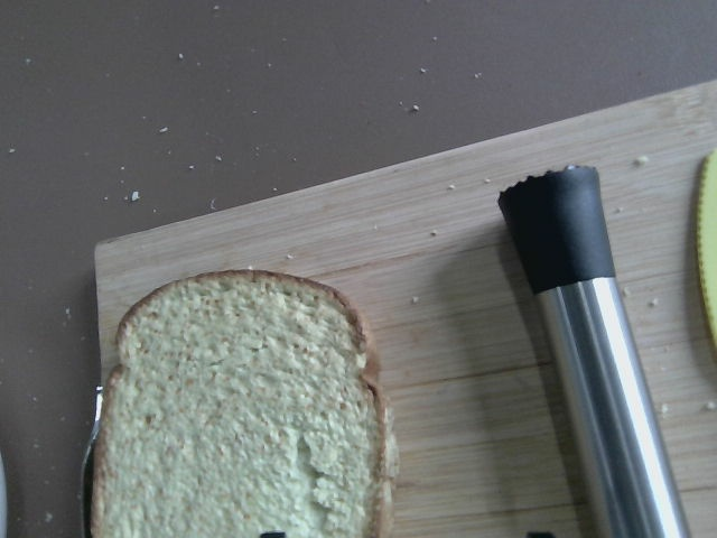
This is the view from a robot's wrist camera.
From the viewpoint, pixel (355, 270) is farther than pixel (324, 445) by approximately 0.029m.
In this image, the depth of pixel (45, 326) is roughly 0.255m.
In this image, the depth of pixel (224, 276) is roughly 0.197m.
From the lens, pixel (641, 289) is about 0.176m away.
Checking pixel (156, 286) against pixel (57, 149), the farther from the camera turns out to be pixel (57, 149).
